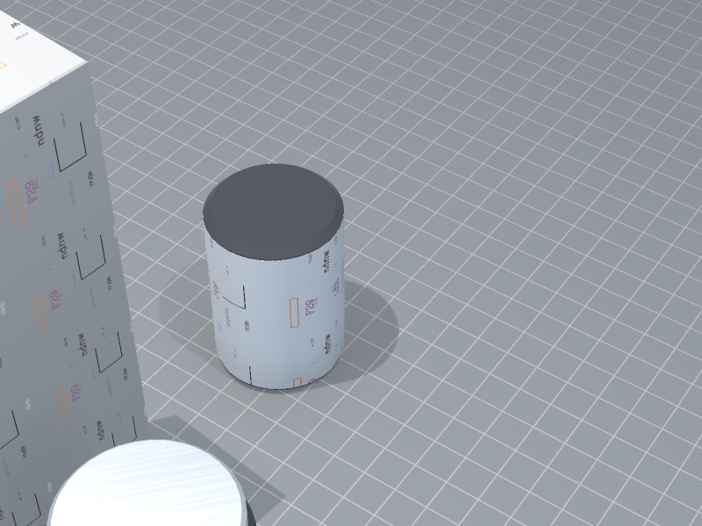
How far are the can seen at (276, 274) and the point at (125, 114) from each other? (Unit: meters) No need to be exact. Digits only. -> 0.29
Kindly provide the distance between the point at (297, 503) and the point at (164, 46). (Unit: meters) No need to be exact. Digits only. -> 0.42
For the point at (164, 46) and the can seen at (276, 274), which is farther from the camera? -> point at (164, 46)
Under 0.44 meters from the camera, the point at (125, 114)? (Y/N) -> N.
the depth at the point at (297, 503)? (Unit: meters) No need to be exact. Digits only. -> 0.70
